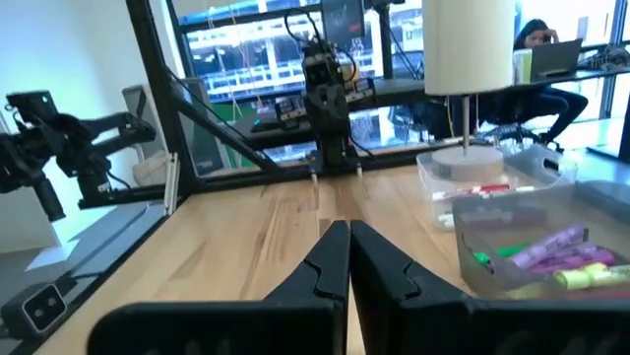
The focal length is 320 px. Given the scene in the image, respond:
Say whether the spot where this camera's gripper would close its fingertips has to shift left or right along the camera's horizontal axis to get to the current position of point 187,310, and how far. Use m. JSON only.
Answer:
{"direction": "left", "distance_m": 0.025}

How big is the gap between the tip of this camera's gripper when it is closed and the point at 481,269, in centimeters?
25.4

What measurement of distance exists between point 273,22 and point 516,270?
389.8cm

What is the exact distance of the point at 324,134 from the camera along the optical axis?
73.9cm

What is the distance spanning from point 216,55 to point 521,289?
395.3 cm

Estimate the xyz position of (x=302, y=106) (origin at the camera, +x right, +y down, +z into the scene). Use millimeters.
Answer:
(-34, -131, 586)

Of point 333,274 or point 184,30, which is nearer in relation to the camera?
point 333,274

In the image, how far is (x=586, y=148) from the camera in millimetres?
3141

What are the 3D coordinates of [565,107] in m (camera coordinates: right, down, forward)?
(1.963, -0.566, 2.537)

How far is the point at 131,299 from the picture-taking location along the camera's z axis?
411 millimetres

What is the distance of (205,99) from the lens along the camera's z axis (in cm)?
208.6

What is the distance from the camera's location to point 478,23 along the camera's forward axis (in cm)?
53.2

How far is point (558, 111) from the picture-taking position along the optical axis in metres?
2.564

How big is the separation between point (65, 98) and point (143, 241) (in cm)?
302.1

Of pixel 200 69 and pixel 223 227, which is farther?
pixel 200 69

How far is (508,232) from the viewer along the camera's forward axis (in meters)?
0.373

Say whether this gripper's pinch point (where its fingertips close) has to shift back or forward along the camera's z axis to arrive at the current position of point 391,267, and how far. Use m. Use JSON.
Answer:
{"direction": "back", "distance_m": 0.039}

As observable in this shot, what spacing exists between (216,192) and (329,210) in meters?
0.332

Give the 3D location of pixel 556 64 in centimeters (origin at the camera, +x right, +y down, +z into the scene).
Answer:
(175.7, -85.0, 235.7)

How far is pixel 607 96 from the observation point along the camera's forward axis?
138.03 inches

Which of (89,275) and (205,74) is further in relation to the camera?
(205,74)

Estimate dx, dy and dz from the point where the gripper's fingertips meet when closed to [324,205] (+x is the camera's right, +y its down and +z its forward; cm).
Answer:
(-0.5, 3.3, 50.4)

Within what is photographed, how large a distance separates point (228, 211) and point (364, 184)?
0.289 metres

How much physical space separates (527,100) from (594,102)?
5.494ft

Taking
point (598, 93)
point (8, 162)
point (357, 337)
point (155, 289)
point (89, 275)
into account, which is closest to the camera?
point (357, 337)

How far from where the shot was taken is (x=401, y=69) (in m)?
1.565

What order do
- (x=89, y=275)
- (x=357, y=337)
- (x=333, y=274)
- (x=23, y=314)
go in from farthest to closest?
(x=89, y=275), (x=23, y=314), (x=357, y=337), (x=333, y=274)
